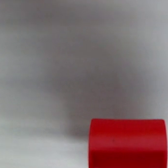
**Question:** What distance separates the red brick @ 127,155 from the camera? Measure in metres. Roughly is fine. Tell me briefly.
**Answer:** The red brick @ 127,155 sits about 0.07 m away.

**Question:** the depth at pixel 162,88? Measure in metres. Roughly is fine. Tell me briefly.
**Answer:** It's about 0.11 m away.

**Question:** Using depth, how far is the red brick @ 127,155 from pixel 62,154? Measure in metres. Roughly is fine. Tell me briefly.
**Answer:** That's roughly 0.06 m.

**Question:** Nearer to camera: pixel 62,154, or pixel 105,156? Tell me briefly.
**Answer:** Pixel 105,156.

